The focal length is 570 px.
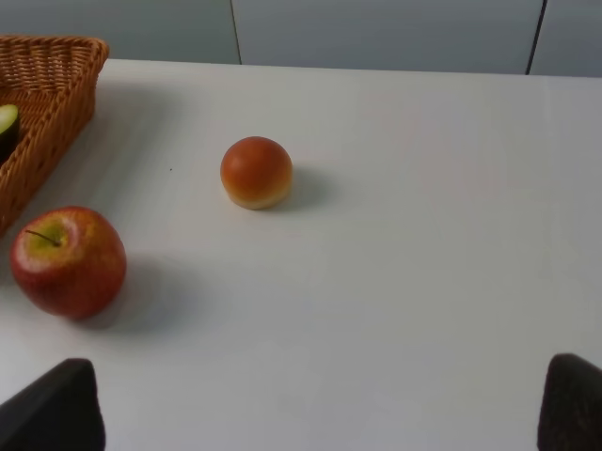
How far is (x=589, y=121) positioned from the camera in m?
0.56

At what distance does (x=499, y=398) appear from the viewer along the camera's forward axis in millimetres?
386

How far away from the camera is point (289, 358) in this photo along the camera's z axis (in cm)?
41.2

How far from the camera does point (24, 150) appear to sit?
1.640 ft

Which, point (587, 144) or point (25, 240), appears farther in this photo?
point (587, 144)

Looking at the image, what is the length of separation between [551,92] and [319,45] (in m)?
0.29

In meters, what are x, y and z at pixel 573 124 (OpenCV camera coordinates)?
(0.263, -0.100, 0.564)

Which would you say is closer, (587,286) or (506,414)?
(506,414)

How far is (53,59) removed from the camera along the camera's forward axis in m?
0.62

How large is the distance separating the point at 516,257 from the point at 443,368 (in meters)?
0.12

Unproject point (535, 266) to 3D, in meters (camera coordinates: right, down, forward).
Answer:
(0.183, 0.031, 0.455)

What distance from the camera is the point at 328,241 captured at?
0.48m

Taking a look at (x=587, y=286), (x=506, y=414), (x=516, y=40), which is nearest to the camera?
(x=506, y=414)

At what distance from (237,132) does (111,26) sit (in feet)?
1.04

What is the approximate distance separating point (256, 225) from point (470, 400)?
22.2cm

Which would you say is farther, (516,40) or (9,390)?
(516,40)

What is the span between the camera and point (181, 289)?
0.46m

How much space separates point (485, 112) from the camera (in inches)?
22.90

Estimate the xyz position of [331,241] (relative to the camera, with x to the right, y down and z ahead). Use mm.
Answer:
(24, 12, 481)

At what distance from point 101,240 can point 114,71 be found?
0.31 metres

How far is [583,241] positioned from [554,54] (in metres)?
0.31

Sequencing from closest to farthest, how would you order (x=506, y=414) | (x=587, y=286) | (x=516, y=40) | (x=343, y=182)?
(x=506, y=414) < (x=587, y=286) < (x=343, y=182) < (x=516, y=40)

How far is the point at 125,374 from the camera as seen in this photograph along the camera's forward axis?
411 mm
